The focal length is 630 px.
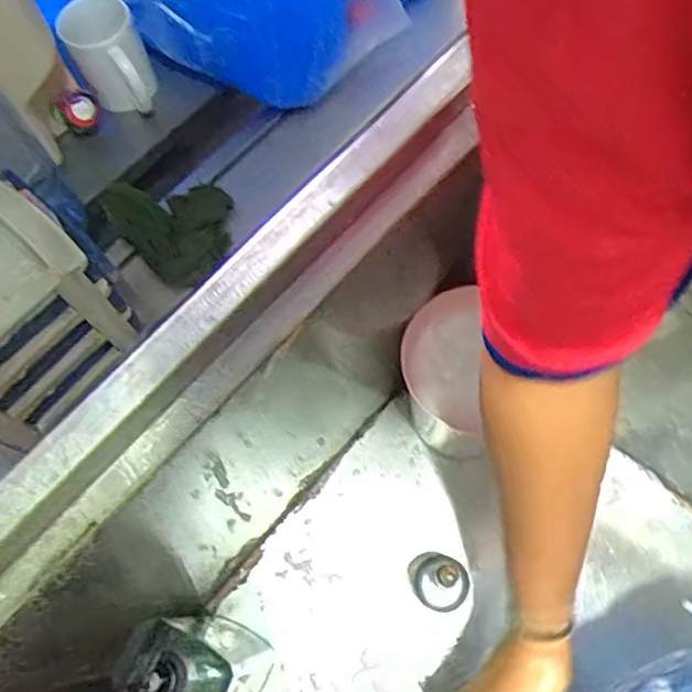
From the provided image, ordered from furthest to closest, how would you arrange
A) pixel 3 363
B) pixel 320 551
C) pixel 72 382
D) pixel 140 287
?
pixel 320 551
pixel 140 287
pixel 72 382
pixel 3 363

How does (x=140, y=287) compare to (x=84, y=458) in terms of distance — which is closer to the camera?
(x=84, y=458)

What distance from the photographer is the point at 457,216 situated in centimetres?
49.6

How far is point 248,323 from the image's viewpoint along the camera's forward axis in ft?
1.272

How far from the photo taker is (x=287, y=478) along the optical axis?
76.8cm

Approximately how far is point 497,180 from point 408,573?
564mm

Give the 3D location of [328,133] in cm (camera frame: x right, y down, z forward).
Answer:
(-2.1, -26.6, 79.1)

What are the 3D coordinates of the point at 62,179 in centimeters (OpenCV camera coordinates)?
(-30.7, -18.1, 68.1)

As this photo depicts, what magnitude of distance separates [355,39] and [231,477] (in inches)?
21.22

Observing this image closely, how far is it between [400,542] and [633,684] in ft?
1.060

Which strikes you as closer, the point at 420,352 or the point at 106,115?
the point at 420,352

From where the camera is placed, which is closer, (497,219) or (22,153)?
(497,219)

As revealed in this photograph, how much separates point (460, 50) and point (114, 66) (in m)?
0.464

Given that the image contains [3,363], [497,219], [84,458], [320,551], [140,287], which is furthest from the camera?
[320,551]

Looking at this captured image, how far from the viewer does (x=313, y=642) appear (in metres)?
0.689

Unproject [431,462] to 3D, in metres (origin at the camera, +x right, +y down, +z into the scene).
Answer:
(0.102, 0.139, 0.754)

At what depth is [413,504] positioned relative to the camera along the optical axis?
745 mm

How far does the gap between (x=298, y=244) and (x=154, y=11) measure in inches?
17.36

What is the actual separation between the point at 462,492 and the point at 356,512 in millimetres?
128

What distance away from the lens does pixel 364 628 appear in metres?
0.693

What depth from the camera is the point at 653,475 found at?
0.736m

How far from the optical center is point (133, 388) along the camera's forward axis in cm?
34.9

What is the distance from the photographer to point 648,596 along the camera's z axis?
0.688m
